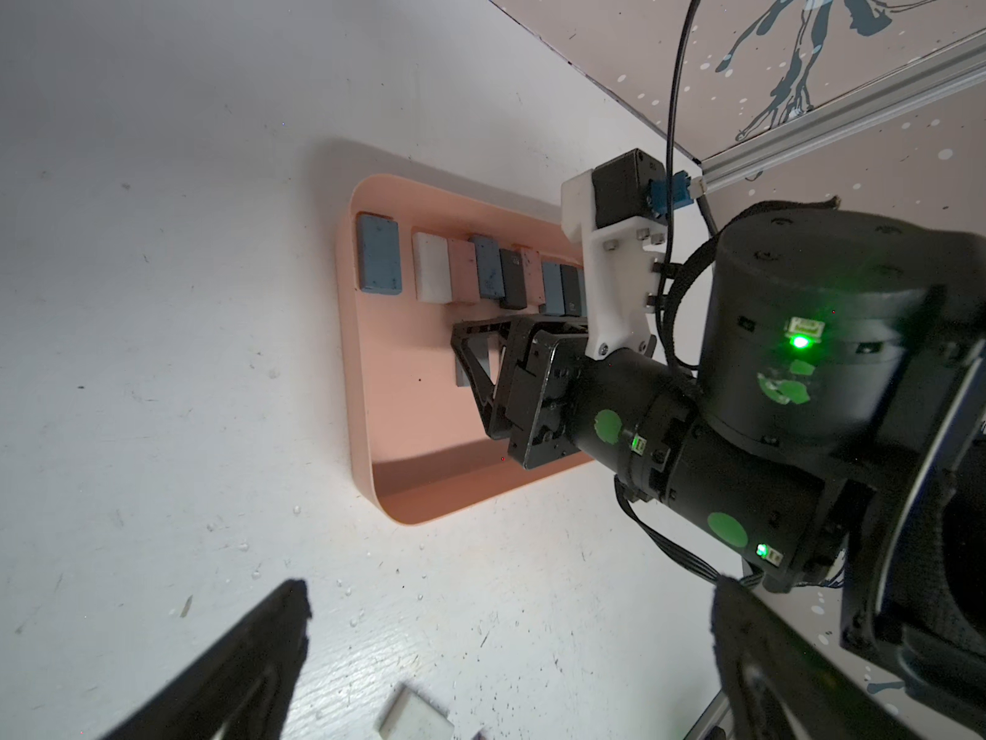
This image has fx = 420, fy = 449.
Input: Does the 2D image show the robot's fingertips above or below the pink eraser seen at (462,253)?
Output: below
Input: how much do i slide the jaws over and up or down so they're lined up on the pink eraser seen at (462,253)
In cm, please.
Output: left: 3.3 cm, up: 1.6 cm
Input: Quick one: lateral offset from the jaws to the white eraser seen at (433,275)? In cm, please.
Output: left: 5.1 cm
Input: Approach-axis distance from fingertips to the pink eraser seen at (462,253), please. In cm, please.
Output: 24.6 cm
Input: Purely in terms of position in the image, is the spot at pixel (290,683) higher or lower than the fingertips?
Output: lower
